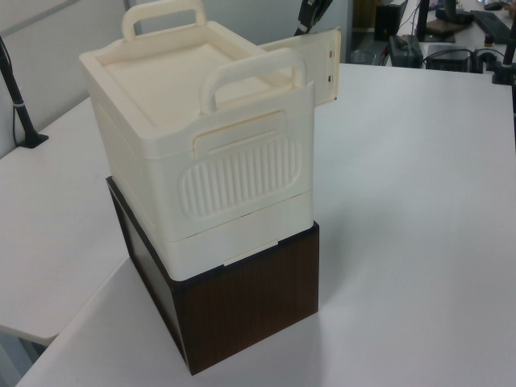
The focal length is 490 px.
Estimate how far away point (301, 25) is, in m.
0.956
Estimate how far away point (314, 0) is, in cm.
88.8
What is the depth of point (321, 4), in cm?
91.6
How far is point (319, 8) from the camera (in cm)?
92.7
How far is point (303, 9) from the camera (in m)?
0.899
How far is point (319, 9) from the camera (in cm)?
92.4
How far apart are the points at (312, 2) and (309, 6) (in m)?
0.010
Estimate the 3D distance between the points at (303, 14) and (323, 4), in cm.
4.3
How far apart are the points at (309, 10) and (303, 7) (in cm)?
1.2
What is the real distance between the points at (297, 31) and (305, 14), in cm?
5.7
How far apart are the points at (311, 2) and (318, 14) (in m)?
0.046
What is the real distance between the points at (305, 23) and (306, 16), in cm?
2.3
